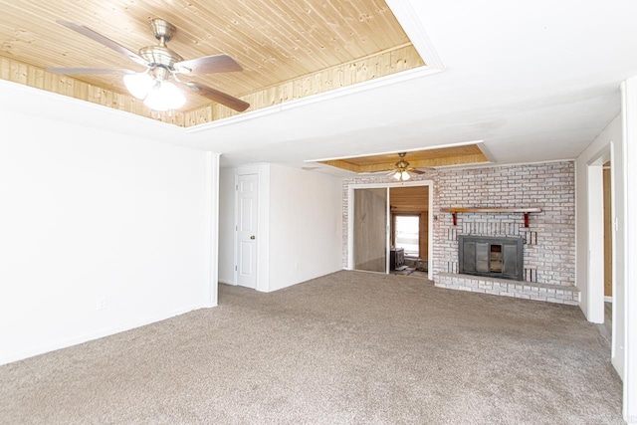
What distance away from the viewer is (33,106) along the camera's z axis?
8.54 feet

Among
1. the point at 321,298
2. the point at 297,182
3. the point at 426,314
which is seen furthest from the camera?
the point at 297,182

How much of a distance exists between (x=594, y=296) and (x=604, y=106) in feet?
8.46

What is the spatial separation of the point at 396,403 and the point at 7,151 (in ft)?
12.4

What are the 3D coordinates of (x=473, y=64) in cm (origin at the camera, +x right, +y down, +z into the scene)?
(91, -87, 183)

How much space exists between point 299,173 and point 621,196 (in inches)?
181

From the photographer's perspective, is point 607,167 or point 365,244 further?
point 365,244

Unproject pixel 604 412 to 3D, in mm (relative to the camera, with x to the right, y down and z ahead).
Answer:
(1921, 1343, 2096)

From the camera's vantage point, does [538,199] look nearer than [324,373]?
No

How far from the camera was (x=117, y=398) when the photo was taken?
2221mm

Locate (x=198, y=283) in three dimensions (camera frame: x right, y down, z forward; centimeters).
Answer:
(-166, 98, 432)

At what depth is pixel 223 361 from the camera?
9.07ft

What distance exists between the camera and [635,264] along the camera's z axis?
2084mm

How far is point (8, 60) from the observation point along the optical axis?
7.43 ft

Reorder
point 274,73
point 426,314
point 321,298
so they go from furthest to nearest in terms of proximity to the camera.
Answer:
point 321,298, point 426,314, point 274,73

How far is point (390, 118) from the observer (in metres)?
2.90

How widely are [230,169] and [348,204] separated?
2.87 metres

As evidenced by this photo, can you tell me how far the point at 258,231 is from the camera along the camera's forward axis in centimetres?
545

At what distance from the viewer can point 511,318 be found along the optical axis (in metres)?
3.97

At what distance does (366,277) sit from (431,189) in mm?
2229

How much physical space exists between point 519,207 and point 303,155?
384 cm

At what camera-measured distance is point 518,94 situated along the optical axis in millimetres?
2287

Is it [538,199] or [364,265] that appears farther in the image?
[364,265]
